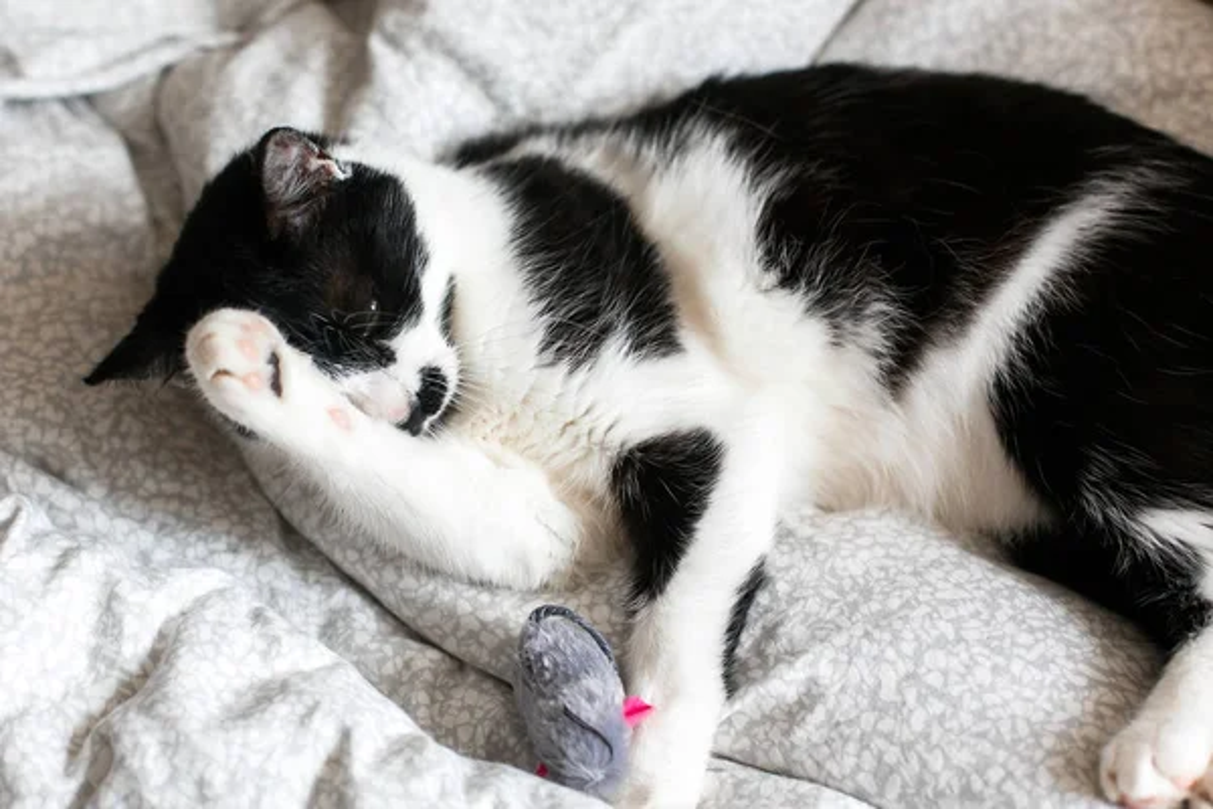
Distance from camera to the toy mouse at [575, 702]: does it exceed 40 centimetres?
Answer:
yes
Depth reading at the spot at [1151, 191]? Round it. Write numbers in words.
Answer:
fifty-eight centimetres
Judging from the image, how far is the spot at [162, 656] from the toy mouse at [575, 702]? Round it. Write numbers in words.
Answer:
thirteen centimetres
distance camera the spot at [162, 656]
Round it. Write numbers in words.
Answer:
fifty-four centimetres
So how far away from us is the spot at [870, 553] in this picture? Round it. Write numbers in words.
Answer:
fifty-nine centimetres
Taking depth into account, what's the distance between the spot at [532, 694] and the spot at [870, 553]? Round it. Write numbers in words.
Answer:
thirteen centimetres
